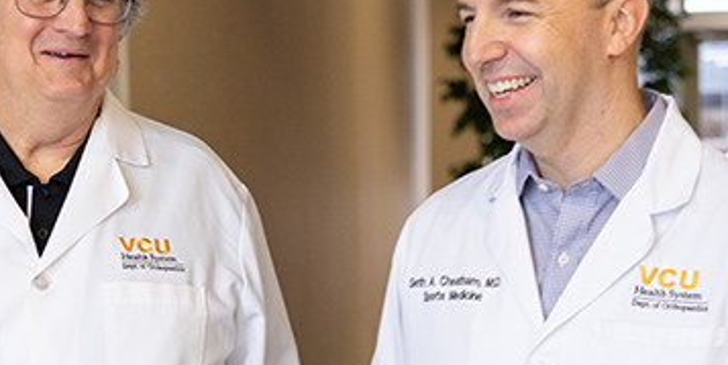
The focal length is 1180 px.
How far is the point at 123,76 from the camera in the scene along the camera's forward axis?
2.69 m

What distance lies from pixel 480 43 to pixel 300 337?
279 cm

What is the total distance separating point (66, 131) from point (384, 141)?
5118 mm

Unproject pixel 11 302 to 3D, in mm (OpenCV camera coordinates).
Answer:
(-552, 189, 1831)

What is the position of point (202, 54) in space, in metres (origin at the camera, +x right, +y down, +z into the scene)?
(-0.45, -0.36, 3.30)

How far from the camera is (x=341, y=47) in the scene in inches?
218

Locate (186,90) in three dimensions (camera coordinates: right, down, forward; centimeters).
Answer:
(-47, -25, 314)

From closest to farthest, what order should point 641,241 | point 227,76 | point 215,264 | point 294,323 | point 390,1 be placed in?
point 641,241, point 215,264, point 227,76, point 294,323, point 390,1

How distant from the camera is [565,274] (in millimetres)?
1778

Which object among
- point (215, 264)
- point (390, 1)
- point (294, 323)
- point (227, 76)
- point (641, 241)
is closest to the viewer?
point (641, 241)

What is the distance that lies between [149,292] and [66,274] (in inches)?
5.4

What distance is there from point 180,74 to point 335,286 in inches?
93.9

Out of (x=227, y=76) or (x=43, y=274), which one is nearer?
(x=43, y=274)

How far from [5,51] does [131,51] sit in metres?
0.84

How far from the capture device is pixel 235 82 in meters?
3.62

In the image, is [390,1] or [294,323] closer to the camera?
[294,323]

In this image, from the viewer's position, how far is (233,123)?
3565mm

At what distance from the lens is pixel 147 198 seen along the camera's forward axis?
6.52 feet

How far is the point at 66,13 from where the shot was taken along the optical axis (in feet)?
6.11

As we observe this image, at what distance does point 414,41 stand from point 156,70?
583 cm

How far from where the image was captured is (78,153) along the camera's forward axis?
6.52 feet

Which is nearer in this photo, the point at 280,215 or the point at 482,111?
the point at 280,215

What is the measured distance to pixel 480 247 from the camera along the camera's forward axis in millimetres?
1845
